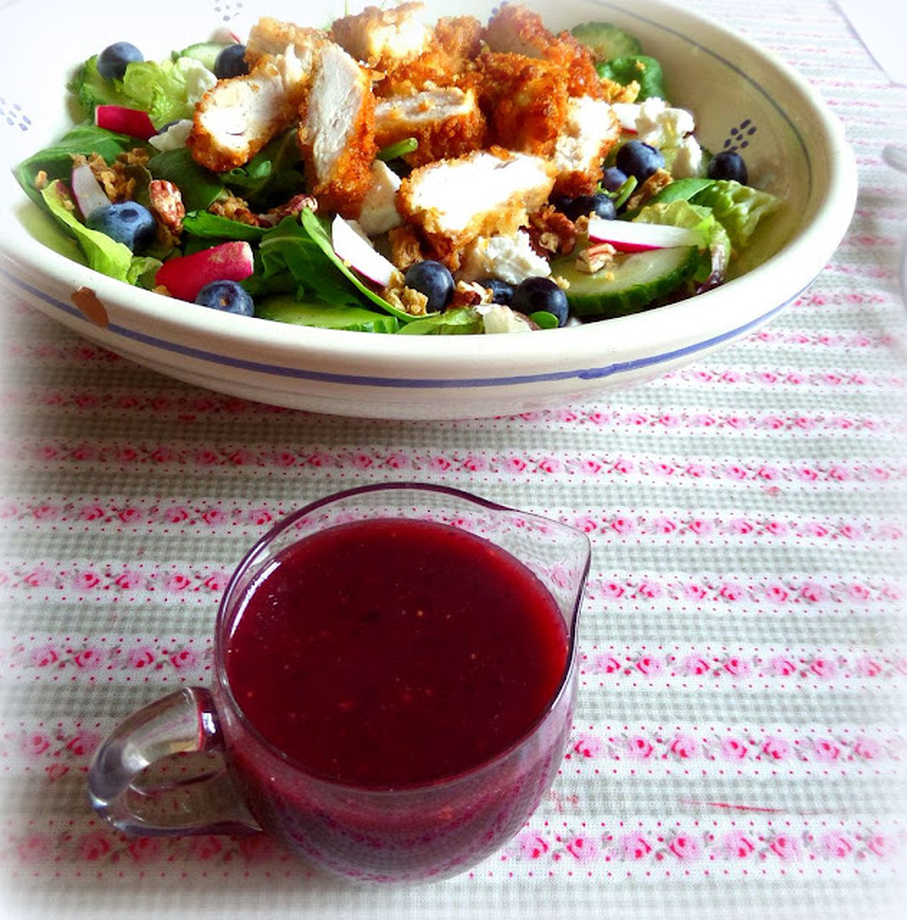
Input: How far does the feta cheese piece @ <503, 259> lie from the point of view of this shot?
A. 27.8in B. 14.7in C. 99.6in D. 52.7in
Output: B
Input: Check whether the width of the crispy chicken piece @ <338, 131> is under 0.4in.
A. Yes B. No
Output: B
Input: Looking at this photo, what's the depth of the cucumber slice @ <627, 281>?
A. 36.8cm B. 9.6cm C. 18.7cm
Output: A
